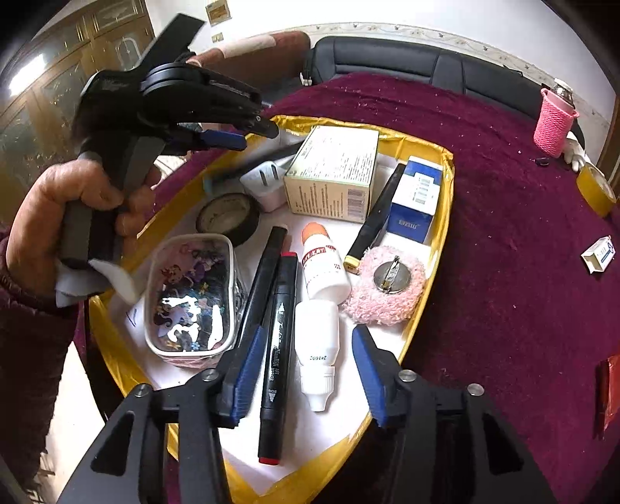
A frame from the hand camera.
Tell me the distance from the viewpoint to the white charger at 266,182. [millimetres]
~206 mm
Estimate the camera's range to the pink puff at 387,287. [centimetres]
~13.4 cm
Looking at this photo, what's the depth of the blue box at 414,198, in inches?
~6.4 in
